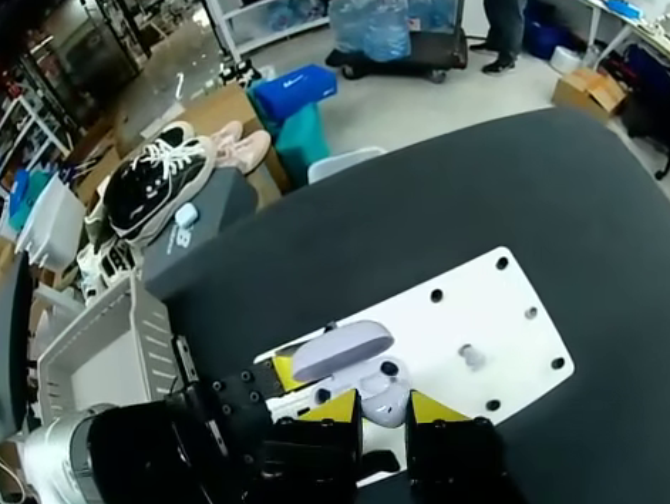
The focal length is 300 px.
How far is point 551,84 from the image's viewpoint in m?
1.501

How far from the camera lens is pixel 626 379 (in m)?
0.190

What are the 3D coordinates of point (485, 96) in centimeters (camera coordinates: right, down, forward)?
(88.0, -99.9, 151.0)

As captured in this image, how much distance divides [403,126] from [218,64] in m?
2.287

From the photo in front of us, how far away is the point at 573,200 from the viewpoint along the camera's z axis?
30.1cm

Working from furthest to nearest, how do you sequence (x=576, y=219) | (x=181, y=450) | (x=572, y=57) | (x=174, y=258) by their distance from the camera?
(x=572, y=57) → (x=174, y=258) → (x=576, y=219) → (x=181, y=450)

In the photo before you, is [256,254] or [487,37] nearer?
[256,254]

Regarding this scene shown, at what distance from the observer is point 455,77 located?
65.12 inches

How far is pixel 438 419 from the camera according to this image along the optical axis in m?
0.082

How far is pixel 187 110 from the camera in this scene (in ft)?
3.657

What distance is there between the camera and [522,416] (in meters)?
0.213

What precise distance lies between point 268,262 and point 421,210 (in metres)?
0.192

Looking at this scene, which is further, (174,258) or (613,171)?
(174,258)

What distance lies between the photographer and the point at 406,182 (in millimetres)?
364

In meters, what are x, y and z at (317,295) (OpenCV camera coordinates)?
(-0.019, 0.046, 0.320)

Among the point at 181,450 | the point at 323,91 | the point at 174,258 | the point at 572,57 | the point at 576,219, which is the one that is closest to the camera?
the point at 181,450

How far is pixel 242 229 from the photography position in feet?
1.276

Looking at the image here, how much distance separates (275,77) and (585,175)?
57.33 inches

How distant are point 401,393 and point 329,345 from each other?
0.036 m

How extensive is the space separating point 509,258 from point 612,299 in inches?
5.80

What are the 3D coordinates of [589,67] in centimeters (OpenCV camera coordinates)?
(185.3, -154.0, 135.8)

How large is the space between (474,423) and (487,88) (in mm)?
2059

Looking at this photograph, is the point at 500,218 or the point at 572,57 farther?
the point at 572,57
